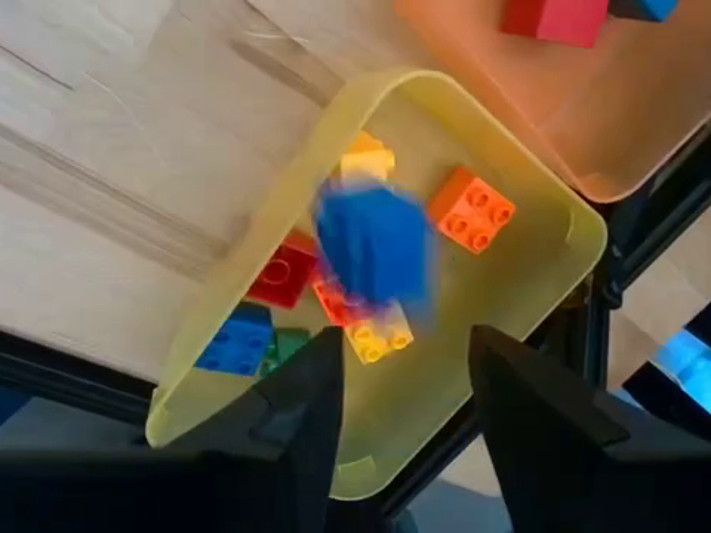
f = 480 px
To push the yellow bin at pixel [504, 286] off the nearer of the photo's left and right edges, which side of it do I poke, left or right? left
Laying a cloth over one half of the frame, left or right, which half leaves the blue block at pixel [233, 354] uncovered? right
